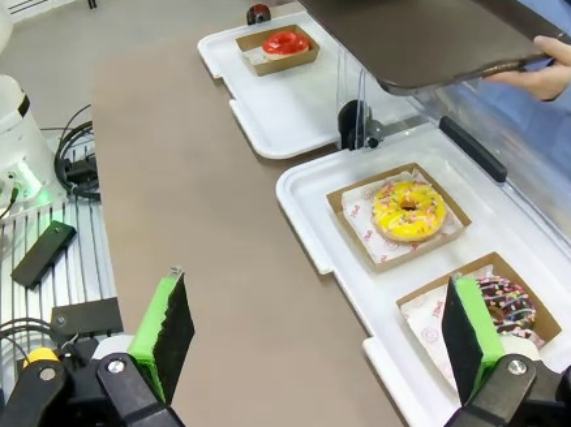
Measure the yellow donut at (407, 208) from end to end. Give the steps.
Physical size ≈ 9.4 cm
Opposite edges: (372, 212), (445, 212)
Apparent size = 445 − 372 = 73 px
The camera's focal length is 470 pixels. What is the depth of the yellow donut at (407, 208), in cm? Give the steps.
Depth = focal length × physical size ÷ apparent size = 470 × 9.4 ÷ 73 = 60.5 cm
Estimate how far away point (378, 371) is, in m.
0.438
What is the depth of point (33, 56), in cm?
321.8
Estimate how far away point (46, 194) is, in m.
0.900
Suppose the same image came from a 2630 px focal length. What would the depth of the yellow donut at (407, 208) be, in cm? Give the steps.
Depth = focal length × physical size ÷ apparent size = 2630 × 9.4 ÷ 73 = 338.7 cm
